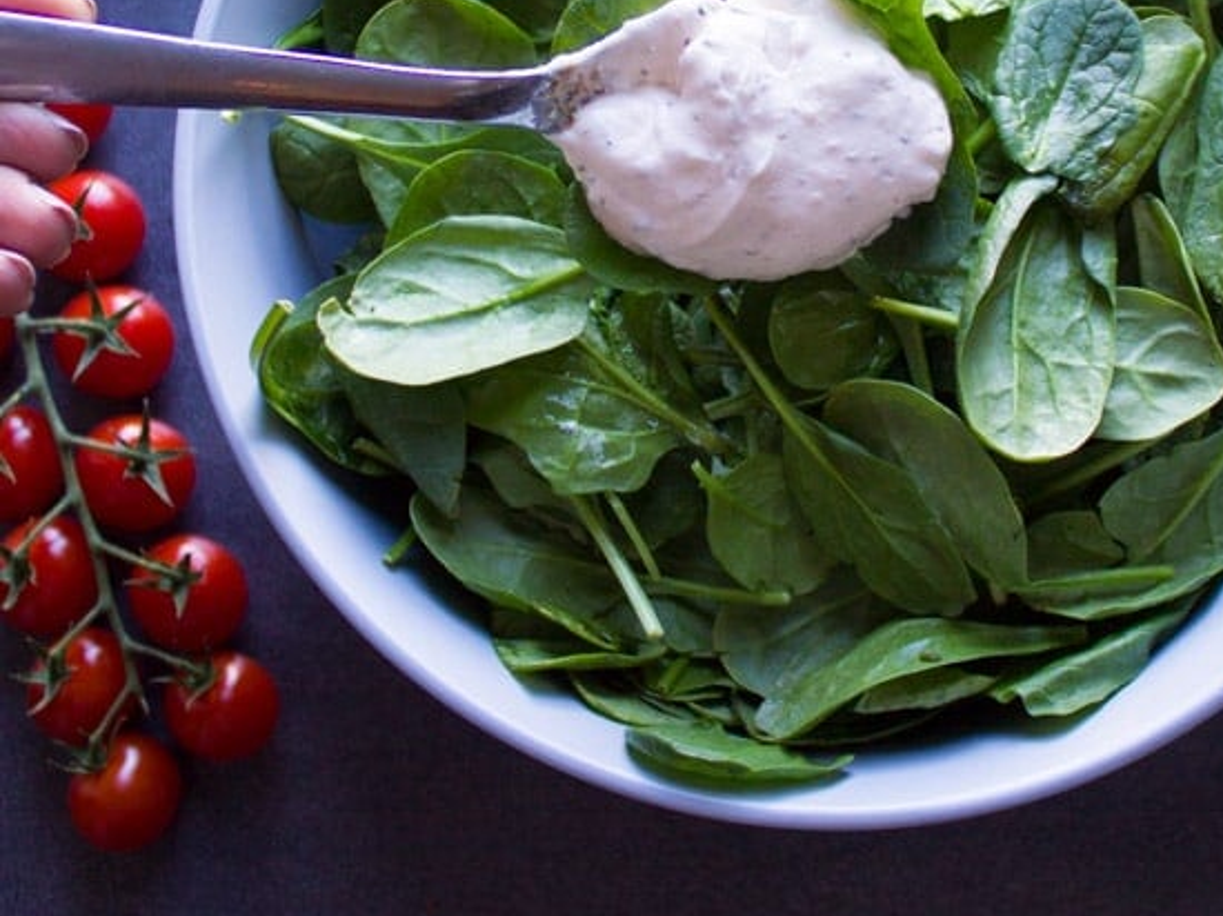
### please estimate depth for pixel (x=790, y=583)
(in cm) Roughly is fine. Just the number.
67

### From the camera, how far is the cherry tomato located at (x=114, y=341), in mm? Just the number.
742

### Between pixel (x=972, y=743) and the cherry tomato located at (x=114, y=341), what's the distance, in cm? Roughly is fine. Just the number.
24

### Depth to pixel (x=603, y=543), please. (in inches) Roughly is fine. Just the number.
26

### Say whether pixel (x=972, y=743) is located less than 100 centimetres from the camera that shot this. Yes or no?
yes

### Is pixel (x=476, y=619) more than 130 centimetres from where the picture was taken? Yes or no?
no

